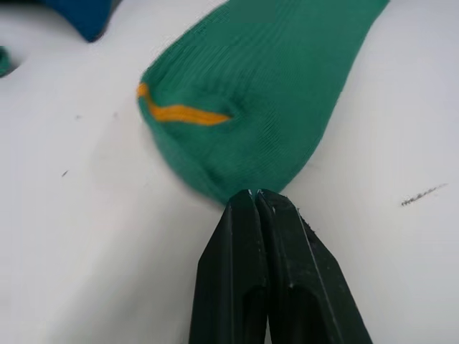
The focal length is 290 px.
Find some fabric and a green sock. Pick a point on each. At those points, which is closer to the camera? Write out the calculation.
Fabric: pixel (88, 14), depth ≈ 14.9 cm
Green sock: pixel (238, 99), depth ≈ 11.1 cm
Compare the depths: 11.1 < 14.9
Closer: green sock
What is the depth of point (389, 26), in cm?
15.0
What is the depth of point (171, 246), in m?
0.096
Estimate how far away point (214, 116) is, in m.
0.109
